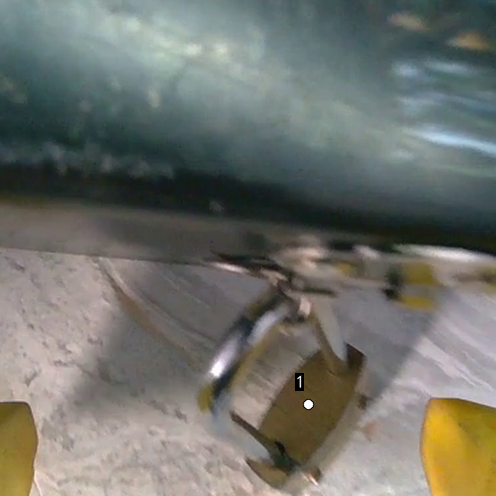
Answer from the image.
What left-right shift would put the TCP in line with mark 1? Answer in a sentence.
I need to move sideways to line up with mark 1, and the move is 17 millimeters right.
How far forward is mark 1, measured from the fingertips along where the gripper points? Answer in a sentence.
Projected onto the approach axis, the distance from the fingertips to mark 1 comes to 7 millimeters.
